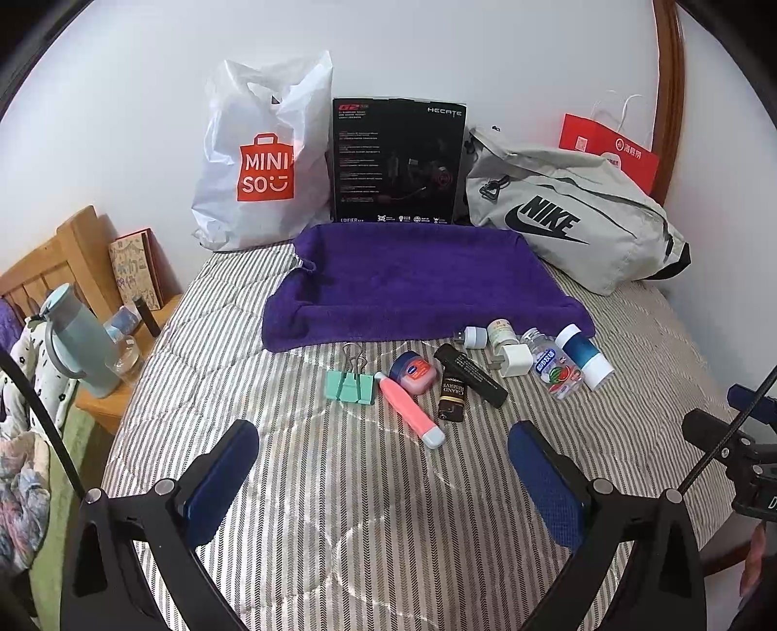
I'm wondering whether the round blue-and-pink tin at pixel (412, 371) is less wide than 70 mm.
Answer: yes
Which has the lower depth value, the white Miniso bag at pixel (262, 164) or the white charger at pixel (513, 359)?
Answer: the white charger
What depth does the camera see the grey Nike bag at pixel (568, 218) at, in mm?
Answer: approximately 365 mm
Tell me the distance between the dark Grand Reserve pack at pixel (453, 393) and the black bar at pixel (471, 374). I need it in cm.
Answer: approximately 2.5 cm
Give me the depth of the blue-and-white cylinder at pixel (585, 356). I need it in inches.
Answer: approximately 10.5 in
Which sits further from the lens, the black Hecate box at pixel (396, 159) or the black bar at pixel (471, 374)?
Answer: the black Hecate box
